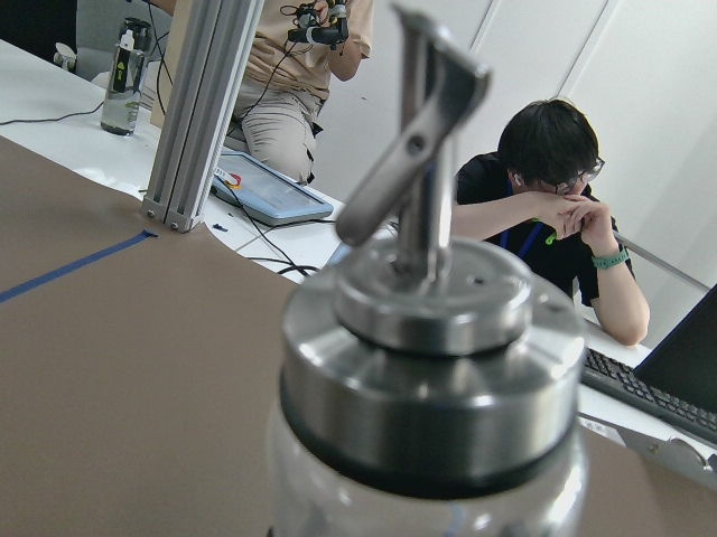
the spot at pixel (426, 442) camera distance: 6.2 in
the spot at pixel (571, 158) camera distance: 43.0 in
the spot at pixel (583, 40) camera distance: 84.1 in
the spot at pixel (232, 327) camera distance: 19.6 in
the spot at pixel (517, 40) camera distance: 86.3 in
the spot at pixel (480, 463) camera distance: 6.4 in
